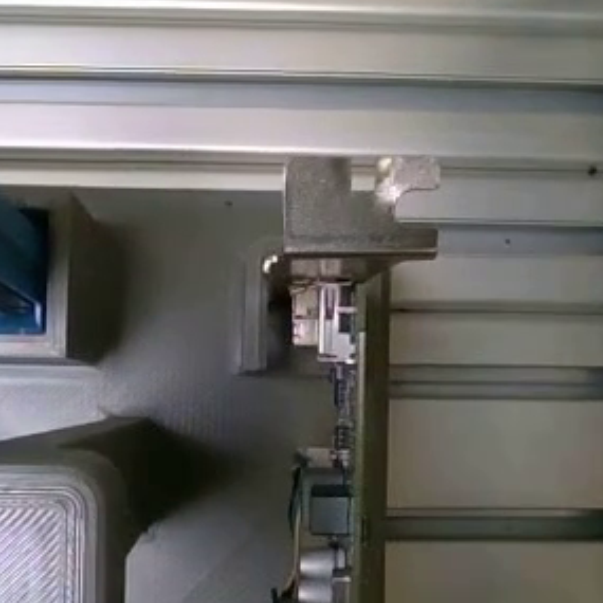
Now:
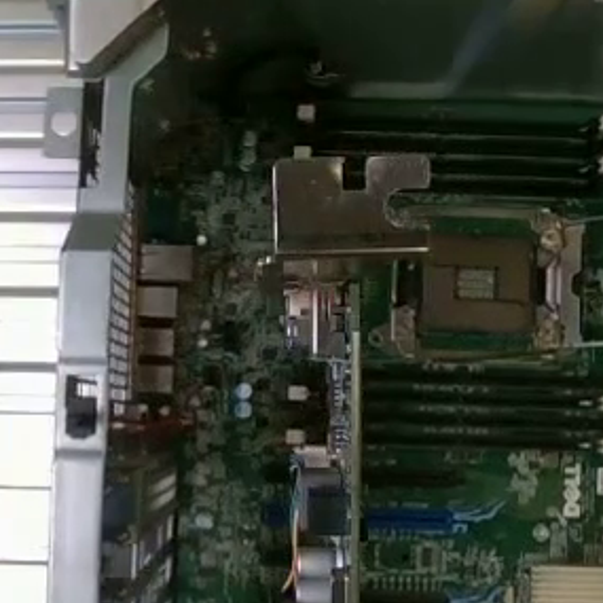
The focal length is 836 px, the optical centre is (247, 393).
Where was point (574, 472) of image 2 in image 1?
out of view
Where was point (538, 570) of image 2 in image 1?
out of view
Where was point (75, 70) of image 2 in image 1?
out of view
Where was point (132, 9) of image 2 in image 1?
out of view
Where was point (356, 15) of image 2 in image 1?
out of view
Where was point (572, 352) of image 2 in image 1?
out of view
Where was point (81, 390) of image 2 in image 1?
out of view
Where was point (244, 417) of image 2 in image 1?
out of view
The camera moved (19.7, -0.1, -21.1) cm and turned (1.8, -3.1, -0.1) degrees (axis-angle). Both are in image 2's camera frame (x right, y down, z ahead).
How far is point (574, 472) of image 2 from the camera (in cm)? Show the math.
In image 1: out of view, so can't triangulate
Depth by eye: about 40.8 cm
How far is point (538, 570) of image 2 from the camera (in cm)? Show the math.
In image 1: out of view, so can't triangulate
Depth by eye: about 40.2 cm
